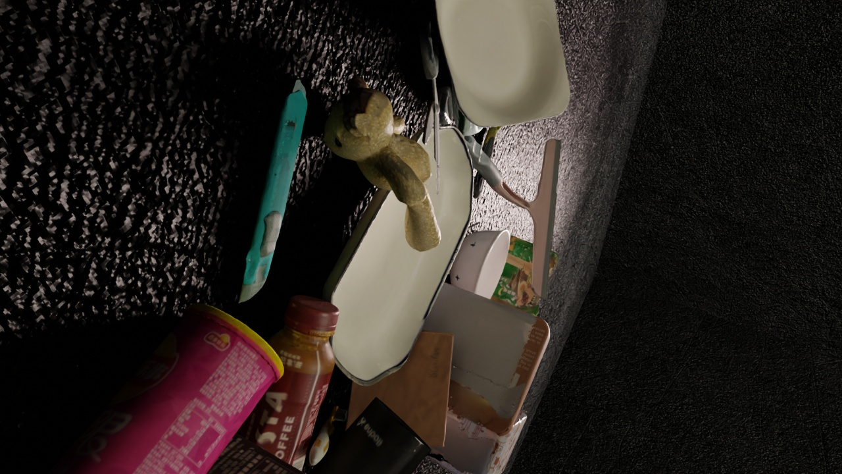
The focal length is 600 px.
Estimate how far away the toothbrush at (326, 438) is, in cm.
54.6
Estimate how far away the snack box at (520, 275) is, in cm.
102.2
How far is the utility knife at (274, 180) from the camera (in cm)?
41.1
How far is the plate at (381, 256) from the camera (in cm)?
58.5
